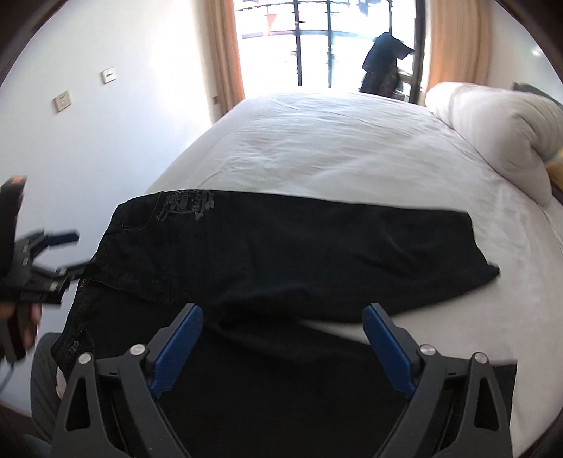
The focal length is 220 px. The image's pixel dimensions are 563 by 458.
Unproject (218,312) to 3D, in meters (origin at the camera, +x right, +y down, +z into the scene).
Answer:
(-0.073, 0.077, 0.237)

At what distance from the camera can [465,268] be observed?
280 mm

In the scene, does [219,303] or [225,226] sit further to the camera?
[225,226]

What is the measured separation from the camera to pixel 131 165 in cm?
108.6

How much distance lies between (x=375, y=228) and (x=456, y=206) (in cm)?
26.8

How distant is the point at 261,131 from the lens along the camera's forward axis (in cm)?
60.4

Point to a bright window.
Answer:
(327, 42)

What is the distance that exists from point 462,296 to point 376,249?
17.3cm

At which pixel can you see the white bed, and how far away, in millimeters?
(334,141), 551 millimeters

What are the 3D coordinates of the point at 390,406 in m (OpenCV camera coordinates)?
(0.123, 0.180, 0.172)

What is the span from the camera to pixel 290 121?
661 mm

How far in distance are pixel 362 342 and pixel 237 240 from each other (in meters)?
0.223

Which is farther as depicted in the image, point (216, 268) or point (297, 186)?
point (297, 186)

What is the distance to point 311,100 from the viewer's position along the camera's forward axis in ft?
2.811

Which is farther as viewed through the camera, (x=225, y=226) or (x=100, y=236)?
(x=100, y=236)

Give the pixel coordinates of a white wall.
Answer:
[106,123]

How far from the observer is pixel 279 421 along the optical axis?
174mm

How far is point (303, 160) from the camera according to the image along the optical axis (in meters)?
0.479

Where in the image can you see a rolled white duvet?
(500, 141)

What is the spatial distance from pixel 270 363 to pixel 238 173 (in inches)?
14.96

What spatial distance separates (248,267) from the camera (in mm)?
287
